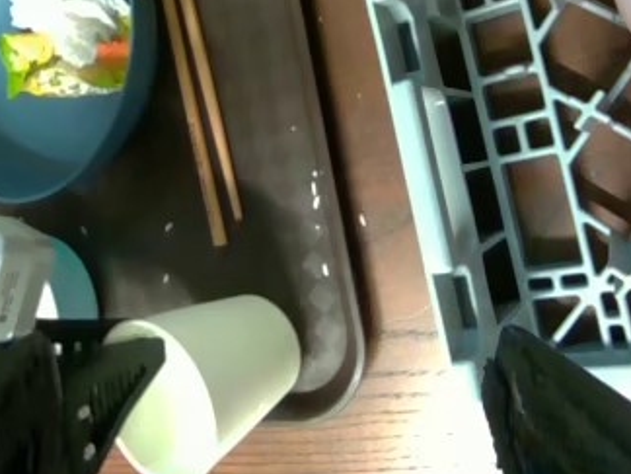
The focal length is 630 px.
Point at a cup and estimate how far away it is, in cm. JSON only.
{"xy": [226, 373], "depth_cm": 27.9}
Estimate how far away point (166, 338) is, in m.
0.281
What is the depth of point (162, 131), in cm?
38.7
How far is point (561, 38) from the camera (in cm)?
27.3
